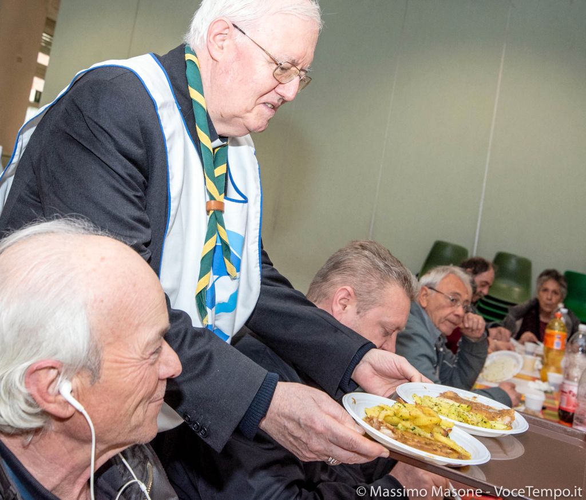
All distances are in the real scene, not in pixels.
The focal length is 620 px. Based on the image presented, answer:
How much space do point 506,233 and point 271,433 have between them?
5.41 m

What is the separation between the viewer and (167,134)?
3.82 ft

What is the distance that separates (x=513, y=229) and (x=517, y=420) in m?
5.01

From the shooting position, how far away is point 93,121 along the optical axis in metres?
1.06

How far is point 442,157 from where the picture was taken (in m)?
6.14

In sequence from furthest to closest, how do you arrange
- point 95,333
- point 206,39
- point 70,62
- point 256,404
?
1. point 70,62
2. point 206,39
3. point 256,404
4. point 95,333

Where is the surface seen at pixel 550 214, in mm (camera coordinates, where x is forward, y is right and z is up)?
(5973, 2462, 337)

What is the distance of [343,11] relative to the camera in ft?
20.0

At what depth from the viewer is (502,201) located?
19.9ft

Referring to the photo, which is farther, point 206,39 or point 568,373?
point 568,373

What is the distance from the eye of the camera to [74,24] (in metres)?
5.42

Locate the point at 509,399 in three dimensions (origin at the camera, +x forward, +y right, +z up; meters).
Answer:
(2.41, 0.83, -0.58)

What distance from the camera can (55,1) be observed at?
5336 millimetres

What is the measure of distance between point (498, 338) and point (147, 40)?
401 cm

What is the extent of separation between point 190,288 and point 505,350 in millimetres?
2819

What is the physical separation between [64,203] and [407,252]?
5.35 metres

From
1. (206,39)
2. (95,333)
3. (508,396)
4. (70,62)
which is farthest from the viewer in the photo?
(70,62)

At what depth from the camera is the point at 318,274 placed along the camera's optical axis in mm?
1988

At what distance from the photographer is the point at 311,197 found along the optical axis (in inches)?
243

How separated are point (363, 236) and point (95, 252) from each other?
5493mm

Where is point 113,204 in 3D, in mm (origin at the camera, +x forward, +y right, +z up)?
(1017, -293, 74)

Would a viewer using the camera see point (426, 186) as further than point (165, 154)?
Yes
